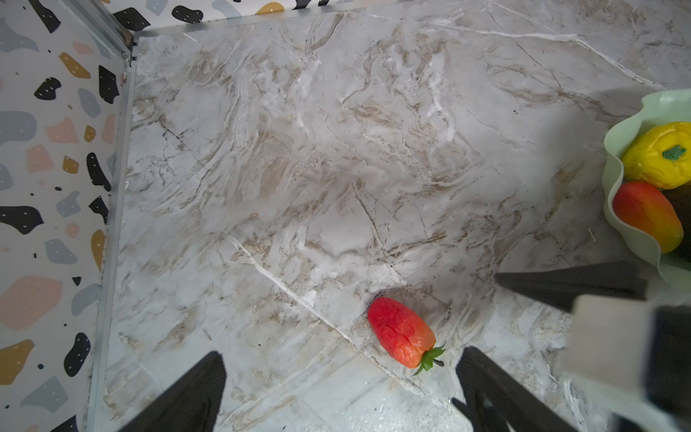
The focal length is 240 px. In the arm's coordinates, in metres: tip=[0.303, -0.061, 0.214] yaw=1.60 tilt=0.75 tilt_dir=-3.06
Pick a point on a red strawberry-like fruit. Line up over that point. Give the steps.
Red strawberry-like fruit: pixel (404, 333)
Going straight down, the gripper lands at: (347, 323)
Gap right in the image: about 0.059 m
Gap up in the image: about -0.007 m
Image right, in the arm's axes = (cos(yaw), sin(yaw)) = (cos(1.60), sin(1.60)) = (-0.029, 1.000)
Image up, in the arm's axes = (-sin(yaw), cos(yaw)) = (-1.000, -0.029)
Move = gap right * image right + gap up * image up = 0.059 * (-0.029, 1.000) + (-0.007) * (-1.000, -0.029) = (0.005, 0.059) m
Goal = tip + move = (0.303, -0.061) + (0.005, 0.059) = (0.308, -0.002) m
Length of the move = sqrt(0.005^2 + 0.059^2) = 0.059 m
Lined up before moving (within 0.02 m)? 0.059 >= 0.02, so no
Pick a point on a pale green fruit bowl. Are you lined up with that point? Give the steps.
Pale green fruit bowl: pixel (622, 135)
Going straight down, the gripper lands at: (347, 323)
Gap right in the image: about 0.317 m
Gap up in the image: about 0.189 m
Image right, in the arm's axes = (cos(yaw), sin(yaw)) = (cos(1.60), sin(1.60)) = (-0.029, 1.000)
Image up, in the arm's axes = (-sin(yaw), cos(yaw)) = (-1.000, -0.029)
Move = gap right * image right + gap up * image up = 0.317 * (-0.029, 1.000) + 0.189 * (-1.000, -0.029) = (-0.198, 0.312) m
Goal = tip + move = (0.303, -0.061) + (-0.198, 0.312) = (0.105, 0.251) m
Length of the move = sqrt((-0.198)^2 + 0.312^2) = 0.370 m
Lined up (within 0.02 m)? 0.370 >= 0.02, so no
